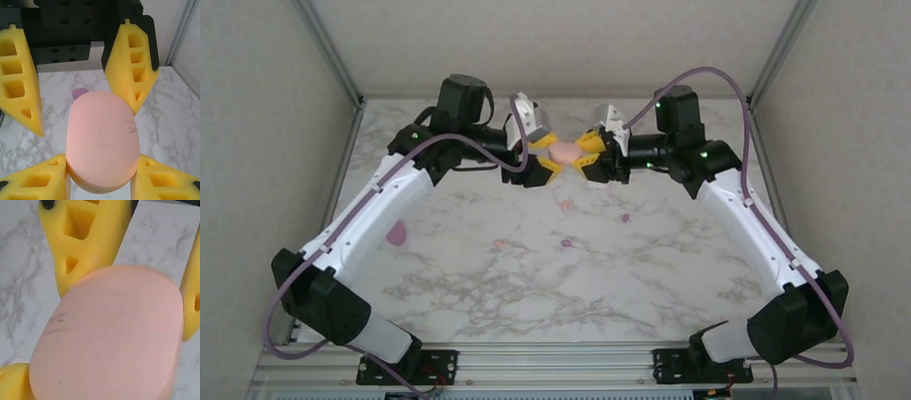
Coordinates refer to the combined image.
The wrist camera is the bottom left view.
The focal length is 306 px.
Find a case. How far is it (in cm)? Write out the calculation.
Pixel: (109, 351)
Edges: (39, 340), (176, 370)
Apparent size = √((176 − 39)² + (370 − 340)²) = 140 px
Physical size ≈ 3.9 cm
Depth = focal length × physical size / apparent size = 306 × 3.9 / 140 = 8.5 cm
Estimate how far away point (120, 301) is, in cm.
9.1
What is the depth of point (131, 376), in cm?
7.6
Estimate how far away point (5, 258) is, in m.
0.563
